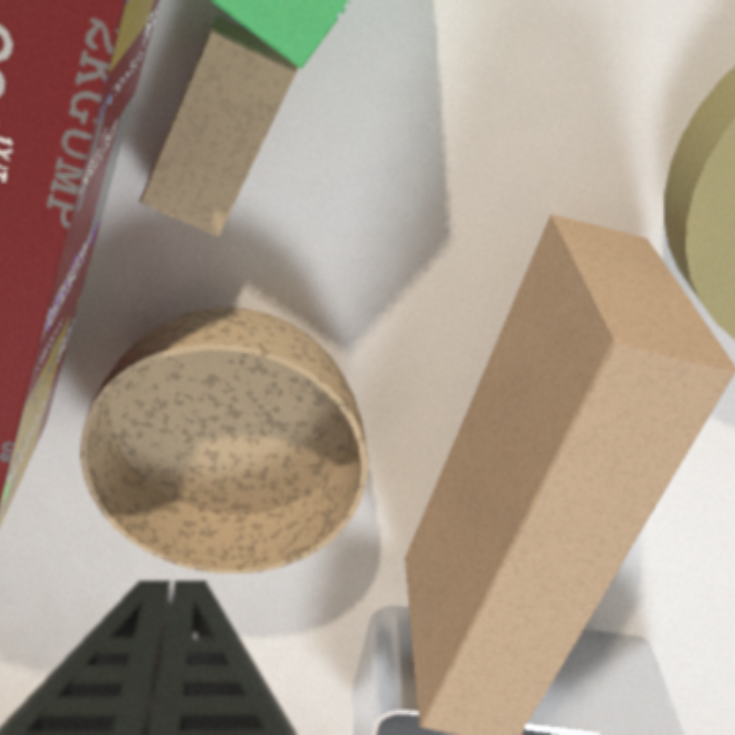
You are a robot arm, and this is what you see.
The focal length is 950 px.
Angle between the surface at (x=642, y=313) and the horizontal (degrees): 90
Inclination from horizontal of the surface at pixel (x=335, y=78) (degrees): 0
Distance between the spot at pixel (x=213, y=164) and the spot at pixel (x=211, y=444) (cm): 11.5
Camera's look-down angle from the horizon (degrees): 58
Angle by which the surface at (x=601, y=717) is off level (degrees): 90
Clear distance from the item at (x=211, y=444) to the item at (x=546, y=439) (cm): 3.5
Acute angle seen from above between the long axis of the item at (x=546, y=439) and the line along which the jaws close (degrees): 78
